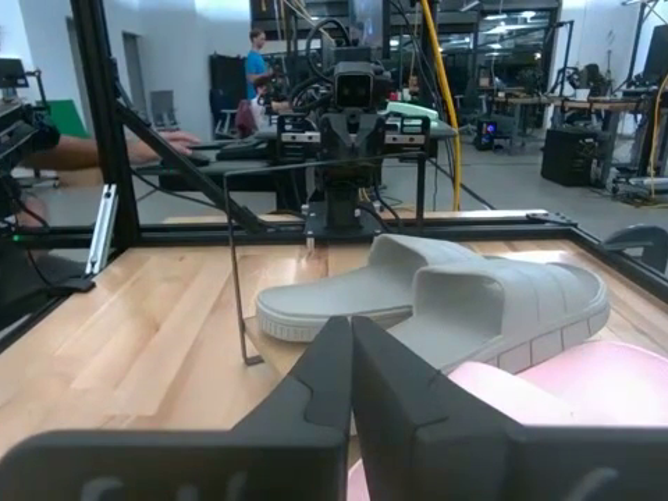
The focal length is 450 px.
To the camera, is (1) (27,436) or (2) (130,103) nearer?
(1) (27,436)

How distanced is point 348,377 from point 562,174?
5.44 m

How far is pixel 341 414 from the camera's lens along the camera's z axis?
62 millimetres

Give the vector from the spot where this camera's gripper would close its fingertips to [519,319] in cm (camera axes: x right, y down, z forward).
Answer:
(10.9, 2.3, 17.2)

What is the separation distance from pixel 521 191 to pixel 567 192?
1.415ft

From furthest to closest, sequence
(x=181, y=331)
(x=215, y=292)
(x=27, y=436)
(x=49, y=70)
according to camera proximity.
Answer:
(x=49, y=70) > (x=215, y=292) > (x=181, y=331) > (x=27, y=436)

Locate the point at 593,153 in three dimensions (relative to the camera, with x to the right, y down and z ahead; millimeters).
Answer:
(2601, -972, 4647)

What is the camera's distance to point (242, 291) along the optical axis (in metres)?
0.58

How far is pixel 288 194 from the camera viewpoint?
1.09m

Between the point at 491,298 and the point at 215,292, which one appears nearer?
the point at 491,298

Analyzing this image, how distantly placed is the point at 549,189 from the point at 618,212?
87.8 centimetres

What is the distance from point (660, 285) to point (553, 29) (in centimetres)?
549.8

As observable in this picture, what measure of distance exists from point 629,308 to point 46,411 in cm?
59.7

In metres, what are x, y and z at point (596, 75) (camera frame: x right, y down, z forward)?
(2.596, -1.734, 4.585)

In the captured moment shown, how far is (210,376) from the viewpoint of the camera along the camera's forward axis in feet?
1.33

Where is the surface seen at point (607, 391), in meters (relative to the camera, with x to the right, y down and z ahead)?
(0.156, 0.081, 0.264)

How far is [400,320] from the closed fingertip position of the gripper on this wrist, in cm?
27.2

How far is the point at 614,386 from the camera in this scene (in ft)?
0.88

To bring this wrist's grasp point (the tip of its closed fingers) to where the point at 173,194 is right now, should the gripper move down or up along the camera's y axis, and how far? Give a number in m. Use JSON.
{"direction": "up", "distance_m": 0.123}

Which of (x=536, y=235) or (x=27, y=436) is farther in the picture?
(x=536, y=235)

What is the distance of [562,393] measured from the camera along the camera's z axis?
26.7 centimetres

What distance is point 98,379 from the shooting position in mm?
401

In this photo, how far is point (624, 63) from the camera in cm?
463.9

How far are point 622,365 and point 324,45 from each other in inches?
19.86

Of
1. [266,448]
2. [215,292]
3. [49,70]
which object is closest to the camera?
[266,448]

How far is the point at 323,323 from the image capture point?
35.2cm

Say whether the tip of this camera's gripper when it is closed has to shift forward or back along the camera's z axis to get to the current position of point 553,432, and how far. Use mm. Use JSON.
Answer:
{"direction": "back", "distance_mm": 73}
